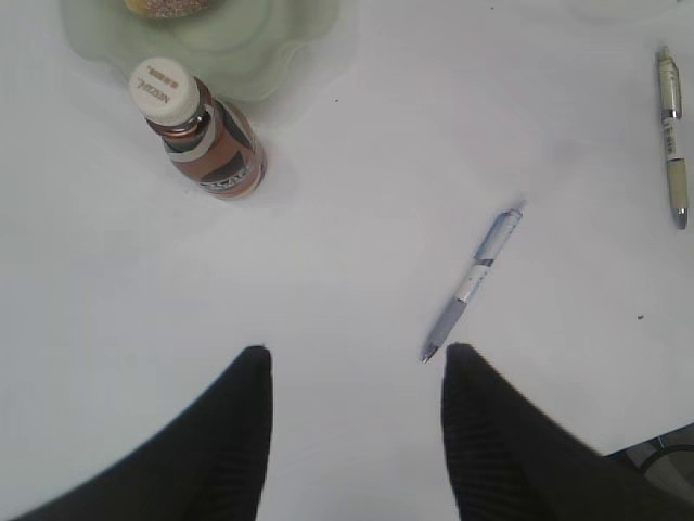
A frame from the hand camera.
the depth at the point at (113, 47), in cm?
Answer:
Around 41.2 centimetres.
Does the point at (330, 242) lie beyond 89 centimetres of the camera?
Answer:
No.
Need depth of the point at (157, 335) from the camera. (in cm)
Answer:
Around 42.0 centimetres.
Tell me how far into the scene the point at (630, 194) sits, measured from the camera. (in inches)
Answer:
Around 16.8 inches.
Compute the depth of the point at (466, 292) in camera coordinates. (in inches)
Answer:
Around 16.2 inches.
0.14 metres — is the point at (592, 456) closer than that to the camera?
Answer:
Yes.
